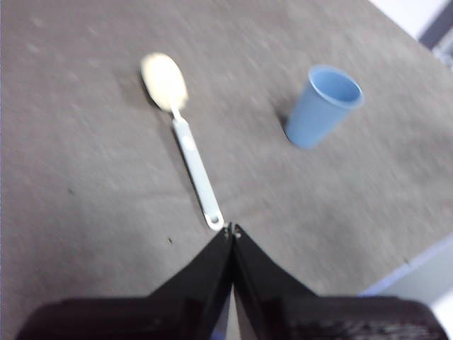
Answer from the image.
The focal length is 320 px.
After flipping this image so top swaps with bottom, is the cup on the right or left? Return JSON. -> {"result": "right"}
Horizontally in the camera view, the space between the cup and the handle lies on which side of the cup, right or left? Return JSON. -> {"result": "left"}
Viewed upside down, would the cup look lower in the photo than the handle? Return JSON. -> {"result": "yes"}
